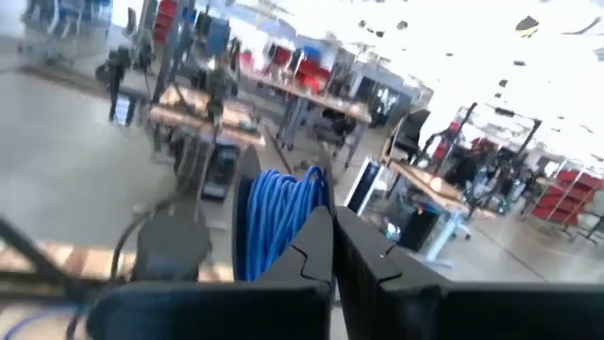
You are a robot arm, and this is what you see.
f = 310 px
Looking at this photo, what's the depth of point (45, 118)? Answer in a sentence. From the lens, point (45, 118) is about 127.9 inches away.
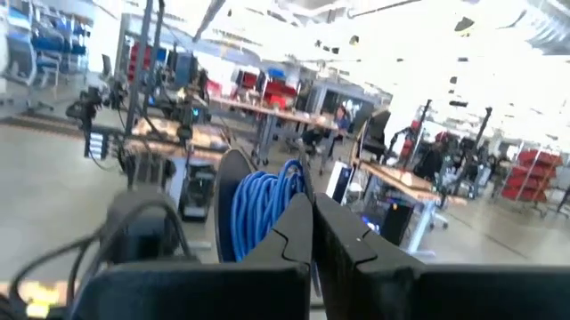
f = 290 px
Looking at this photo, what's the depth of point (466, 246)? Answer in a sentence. From the lens, point (466, 246) is about 146.8 inches away.
